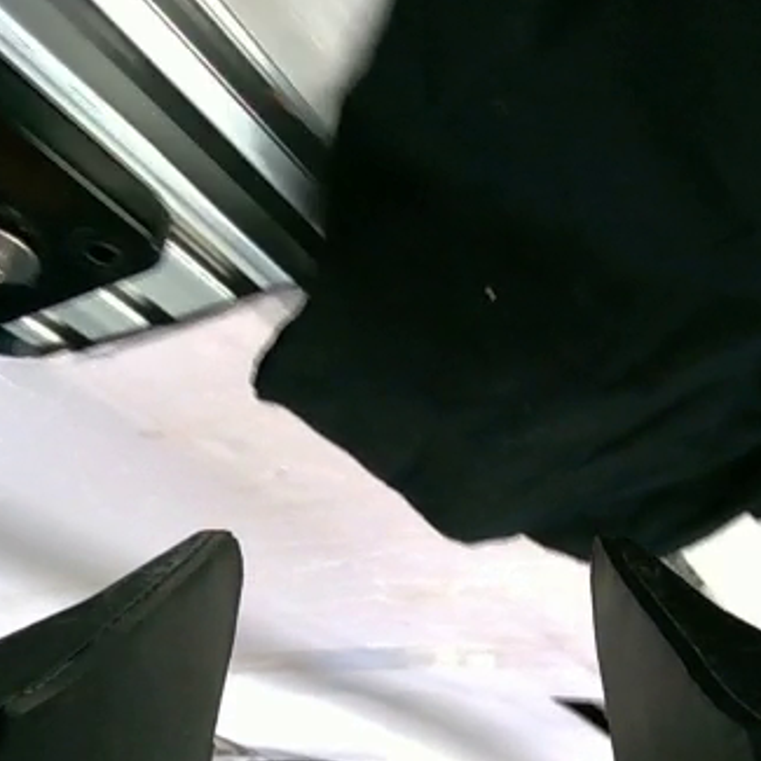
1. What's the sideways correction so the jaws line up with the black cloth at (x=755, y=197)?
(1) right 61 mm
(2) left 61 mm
1
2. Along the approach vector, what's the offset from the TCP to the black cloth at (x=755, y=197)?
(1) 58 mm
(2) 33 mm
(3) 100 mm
1
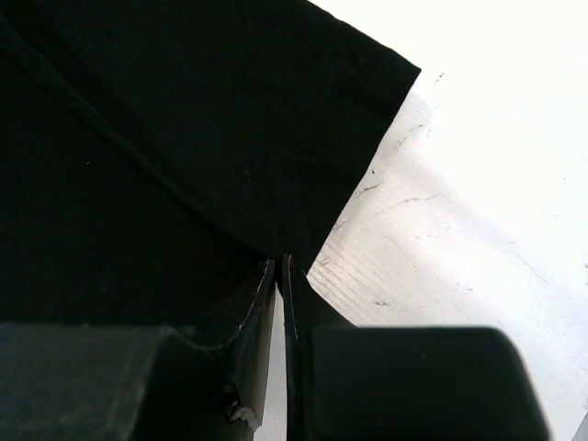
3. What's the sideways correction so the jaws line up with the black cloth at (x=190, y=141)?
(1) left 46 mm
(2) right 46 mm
1
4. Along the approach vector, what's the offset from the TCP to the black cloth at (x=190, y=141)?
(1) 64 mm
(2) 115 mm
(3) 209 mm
1
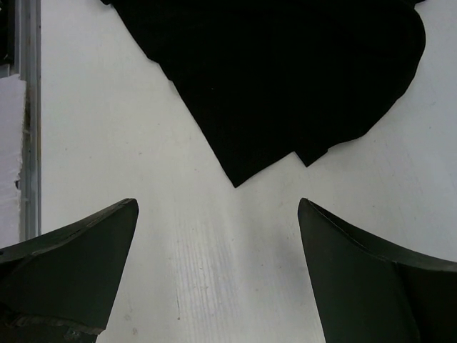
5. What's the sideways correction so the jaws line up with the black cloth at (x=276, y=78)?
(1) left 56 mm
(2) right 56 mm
2
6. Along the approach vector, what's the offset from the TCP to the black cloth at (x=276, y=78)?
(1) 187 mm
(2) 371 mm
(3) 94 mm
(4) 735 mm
1
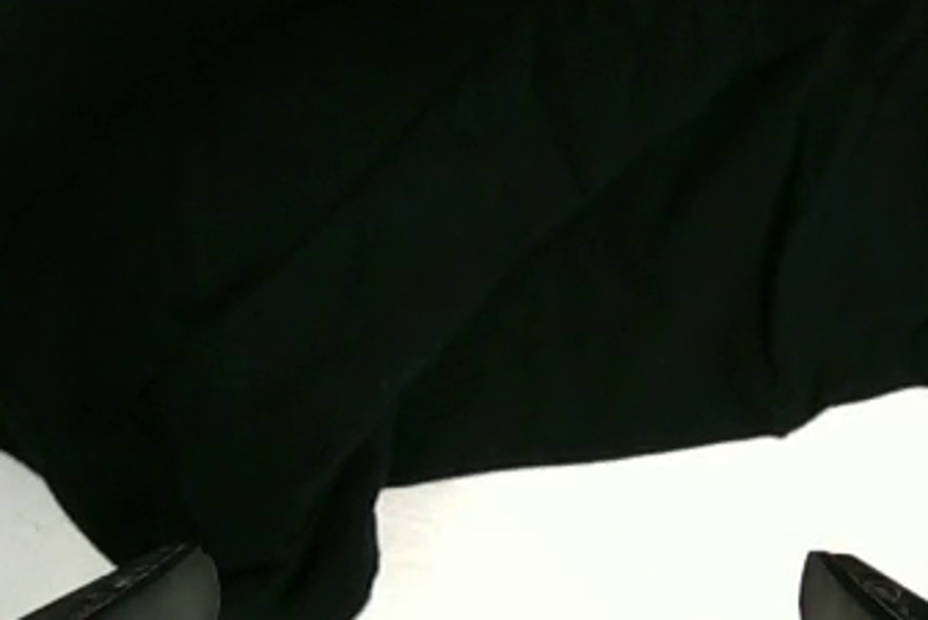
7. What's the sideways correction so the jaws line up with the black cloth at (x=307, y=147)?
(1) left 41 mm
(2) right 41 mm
1
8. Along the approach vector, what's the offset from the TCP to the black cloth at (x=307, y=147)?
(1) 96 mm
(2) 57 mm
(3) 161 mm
1
